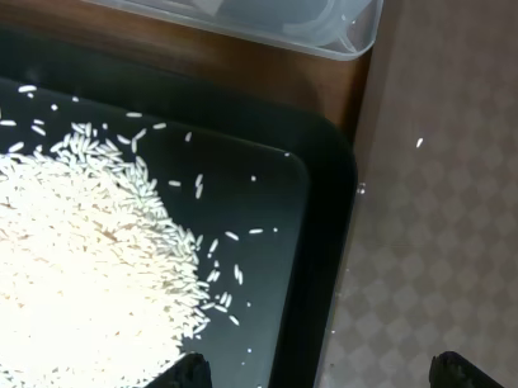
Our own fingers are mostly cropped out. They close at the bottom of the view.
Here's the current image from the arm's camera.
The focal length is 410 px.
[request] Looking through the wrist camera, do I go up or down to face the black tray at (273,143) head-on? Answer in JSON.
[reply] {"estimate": "up"}
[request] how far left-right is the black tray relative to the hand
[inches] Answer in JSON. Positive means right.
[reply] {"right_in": -0.8}
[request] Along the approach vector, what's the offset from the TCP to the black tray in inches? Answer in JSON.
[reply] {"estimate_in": 5.0}
